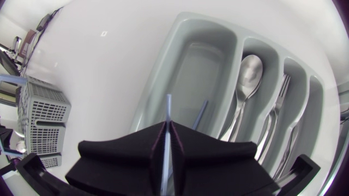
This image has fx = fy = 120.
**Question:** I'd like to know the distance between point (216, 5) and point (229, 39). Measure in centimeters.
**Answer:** 14 centimeters.

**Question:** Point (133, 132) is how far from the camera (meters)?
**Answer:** 0.13 meters.

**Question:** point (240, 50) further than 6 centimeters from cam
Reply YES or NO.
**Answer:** YES.

